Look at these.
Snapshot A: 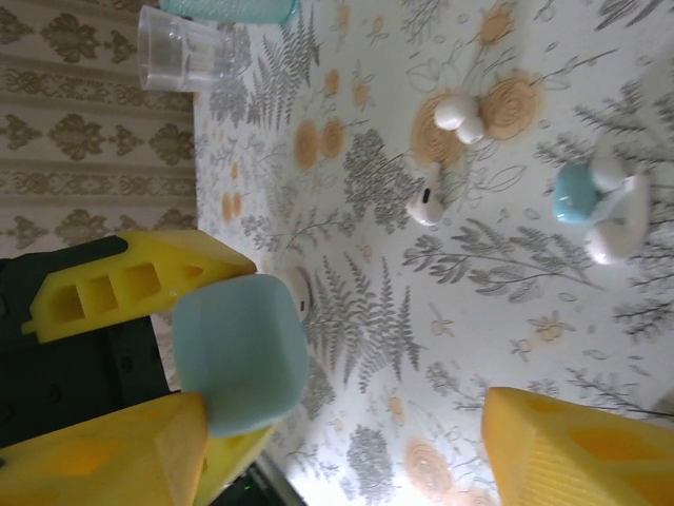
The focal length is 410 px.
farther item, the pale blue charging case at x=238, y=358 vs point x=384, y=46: Point x=384, y=46.
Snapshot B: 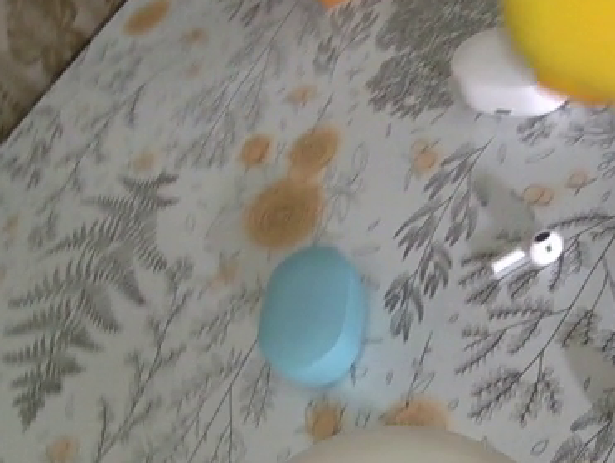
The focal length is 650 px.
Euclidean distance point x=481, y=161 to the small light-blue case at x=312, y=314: 11 cm.
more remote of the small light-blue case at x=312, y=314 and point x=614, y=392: The small light-blue case at x=312, y=314.
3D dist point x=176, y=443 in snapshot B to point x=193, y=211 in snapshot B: 13 cm.
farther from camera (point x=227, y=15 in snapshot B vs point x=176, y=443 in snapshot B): Point x=227, y=15 in snapshot B.
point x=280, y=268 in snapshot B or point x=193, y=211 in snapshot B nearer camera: Point x=280, y=268 in snapshot B.
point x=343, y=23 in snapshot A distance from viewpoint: 28 cm.
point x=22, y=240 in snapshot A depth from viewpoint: 59 cm.
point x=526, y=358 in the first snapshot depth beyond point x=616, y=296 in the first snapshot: 3 cm.
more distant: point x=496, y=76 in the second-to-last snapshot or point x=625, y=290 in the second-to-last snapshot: Point x=496, y=76 in the second-to-last snapshot.
